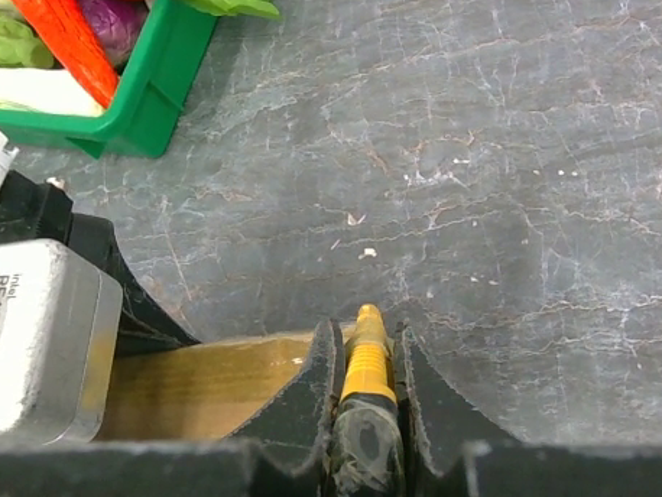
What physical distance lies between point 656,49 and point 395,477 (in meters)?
0.327

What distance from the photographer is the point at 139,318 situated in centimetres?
22.7

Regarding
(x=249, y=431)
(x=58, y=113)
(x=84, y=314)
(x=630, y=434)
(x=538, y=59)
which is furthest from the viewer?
(x=58, y=113)

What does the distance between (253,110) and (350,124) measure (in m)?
0.078

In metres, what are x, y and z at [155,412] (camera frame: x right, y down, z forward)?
(-0.072, 0.068, 0.238)

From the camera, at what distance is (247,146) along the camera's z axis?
39.9cm

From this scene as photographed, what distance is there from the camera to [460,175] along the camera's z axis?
0.329 meters

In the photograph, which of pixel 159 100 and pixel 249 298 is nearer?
pixel 249 298

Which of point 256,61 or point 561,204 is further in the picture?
point 256,61

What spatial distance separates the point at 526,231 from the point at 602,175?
51mm

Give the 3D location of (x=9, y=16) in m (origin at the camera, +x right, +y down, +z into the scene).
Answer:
(-0.238, -0.172, 0.446)

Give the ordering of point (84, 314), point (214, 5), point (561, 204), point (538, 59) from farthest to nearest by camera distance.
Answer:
point (214, 5)
point (538, 59)
point (561, 204)
point (84, 314)

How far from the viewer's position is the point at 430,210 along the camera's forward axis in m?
0.329

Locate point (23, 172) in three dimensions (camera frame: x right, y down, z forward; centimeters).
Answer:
(-24.6, -6.1, 47.8)

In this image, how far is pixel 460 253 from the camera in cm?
31.3

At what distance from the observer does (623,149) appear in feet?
0.977

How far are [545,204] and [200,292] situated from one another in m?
0.219

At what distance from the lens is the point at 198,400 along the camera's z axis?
23.1 cm

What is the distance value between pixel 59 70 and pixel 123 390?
281 mm

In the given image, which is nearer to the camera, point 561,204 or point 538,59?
point 561,204

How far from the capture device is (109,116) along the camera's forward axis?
36.6 centimetres

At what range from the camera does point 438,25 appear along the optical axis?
375 mm

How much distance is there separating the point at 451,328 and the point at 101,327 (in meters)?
0.205
